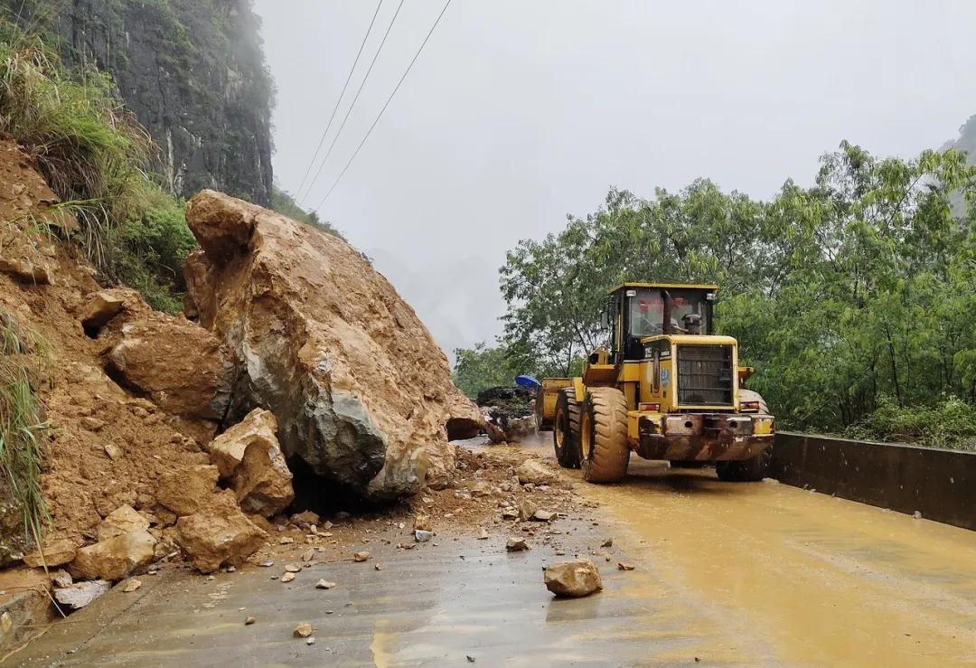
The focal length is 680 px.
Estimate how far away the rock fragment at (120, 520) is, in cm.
469.9
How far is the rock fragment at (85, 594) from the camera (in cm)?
398.6
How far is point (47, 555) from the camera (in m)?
4.15
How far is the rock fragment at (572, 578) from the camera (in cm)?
418.4
